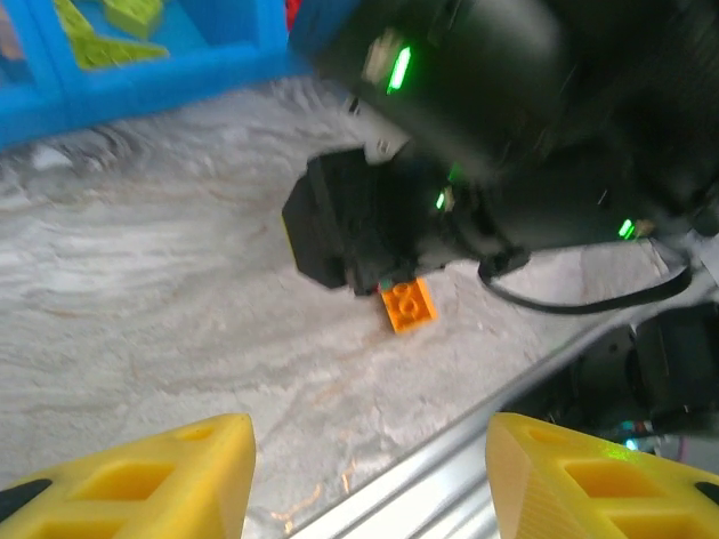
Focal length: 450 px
The nearer to the camera, of the point at (x=93, y=122) and the point at (x=704, y=487), is the point at (x=704, y=487).
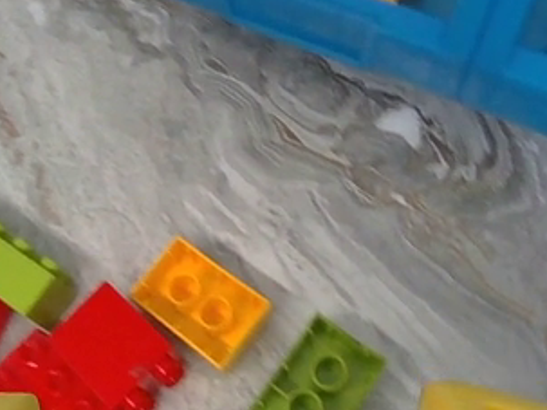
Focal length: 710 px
The nearer to the camera, of the point at (x=260, y=91) and the point at (x=425, y=358), is the point at (x=425, y=358).
